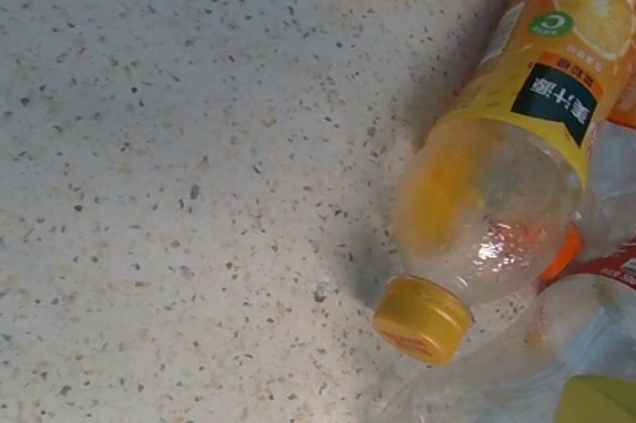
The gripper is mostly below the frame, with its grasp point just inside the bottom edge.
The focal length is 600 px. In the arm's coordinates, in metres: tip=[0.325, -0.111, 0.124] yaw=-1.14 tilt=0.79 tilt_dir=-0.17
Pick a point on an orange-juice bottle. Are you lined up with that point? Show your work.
Orange-juice bottle: pixel (526, 146)
Spot straight below the gripper: (88, 338)
Offset right in the image ≈ 0.137 m
Offset up in the image ≈ 0.066 m
Image right, in the arm's axes = (cos(yaw), sin(yaw)) = (cos(-1.14), sin(-1.14)) = (0.418, -0.909)
Image up, in the arm's axes = (-sin(yaw), cos(yaw)) = (0.909, 0.418)
Move = offset right · image right + offset up · image up = 0.137 · (0.418, -0.909) + 0.066 · (0.909, 0.418) = (0.117, -0.097) m
New position = tip + move = (0.325, -0.111) + (0.117, -0.097) = (0.442, -0.208) m
Length of the move = √(0.117² + (-0.097)²) = 0.152 m
Lined up (within 0.02 m)? 0.152 ≥ 0.02, so no
